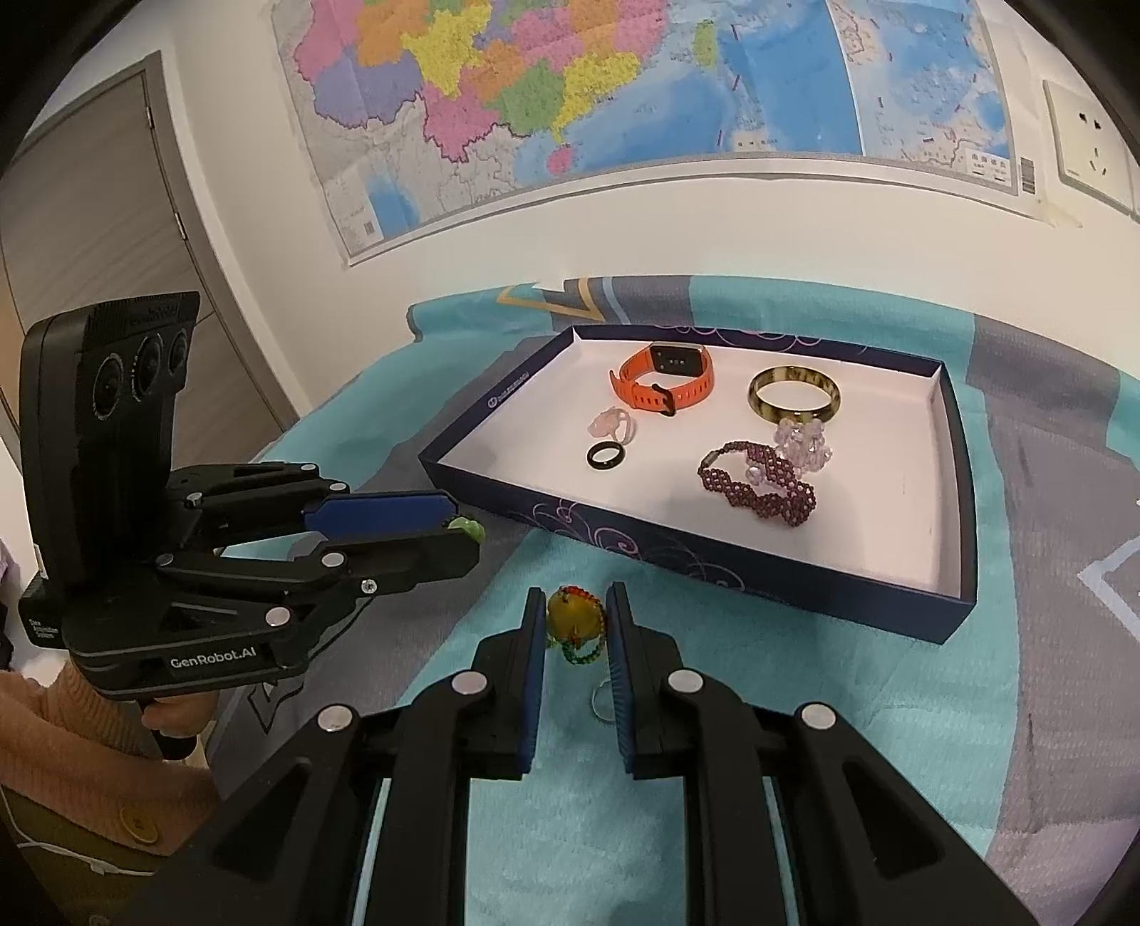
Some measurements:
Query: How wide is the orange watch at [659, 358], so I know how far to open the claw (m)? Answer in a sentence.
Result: The real-world width of the orange watch at [659, 358] is close to 0.070 metres.
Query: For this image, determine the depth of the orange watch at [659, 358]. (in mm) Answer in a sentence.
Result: Along the camera's viewing axis, the orange watch at [659, 358] is 308 millimetres out.
